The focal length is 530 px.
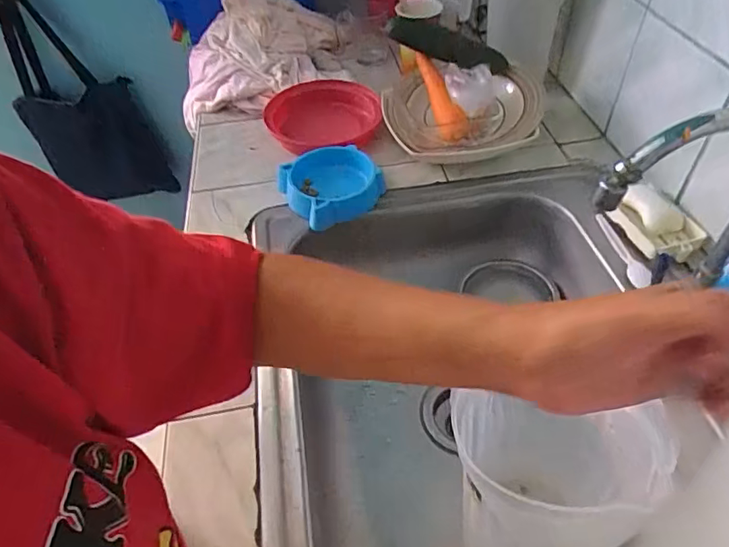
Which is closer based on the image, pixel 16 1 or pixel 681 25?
pixel 681 25

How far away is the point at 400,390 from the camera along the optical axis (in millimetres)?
719

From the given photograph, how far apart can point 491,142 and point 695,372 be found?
2.054ft

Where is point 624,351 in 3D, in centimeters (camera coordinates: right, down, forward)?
(11.2, 3.3, 22.6)

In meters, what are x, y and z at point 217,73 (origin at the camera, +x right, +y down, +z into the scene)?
(-0.283, -0.387, 1.016)

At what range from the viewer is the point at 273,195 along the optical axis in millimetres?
807

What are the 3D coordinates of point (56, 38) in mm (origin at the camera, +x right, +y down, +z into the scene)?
(-756, -579, 1294)

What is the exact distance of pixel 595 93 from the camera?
0.890m

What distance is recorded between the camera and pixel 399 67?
3.801 feet

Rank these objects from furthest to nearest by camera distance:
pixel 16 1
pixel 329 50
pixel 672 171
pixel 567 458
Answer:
pixel 16 1, pixel 329 50, pixel 672 171, pixel 567 458

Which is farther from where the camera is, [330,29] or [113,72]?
[113,72]

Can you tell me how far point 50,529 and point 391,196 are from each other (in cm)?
64.5

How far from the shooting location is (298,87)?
0.970 meters

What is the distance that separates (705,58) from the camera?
655mm

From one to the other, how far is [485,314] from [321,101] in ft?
2.546

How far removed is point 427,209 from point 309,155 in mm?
203

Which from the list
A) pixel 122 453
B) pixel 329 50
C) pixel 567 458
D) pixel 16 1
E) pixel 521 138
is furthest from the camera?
pixel 16 1

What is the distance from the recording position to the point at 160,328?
0.282 metres

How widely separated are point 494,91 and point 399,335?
0.638 meters

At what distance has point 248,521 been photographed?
0.482 m

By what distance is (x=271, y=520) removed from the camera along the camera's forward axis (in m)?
0.481

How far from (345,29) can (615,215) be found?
0.716 metres

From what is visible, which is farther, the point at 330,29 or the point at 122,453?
the point at 330,29
